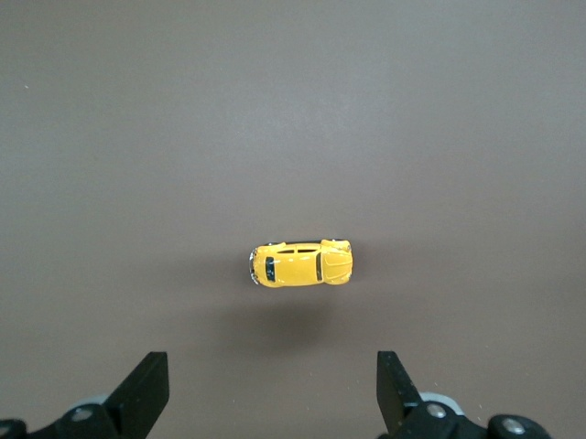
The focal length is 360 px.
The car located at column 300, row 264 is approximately 0.045m in width.
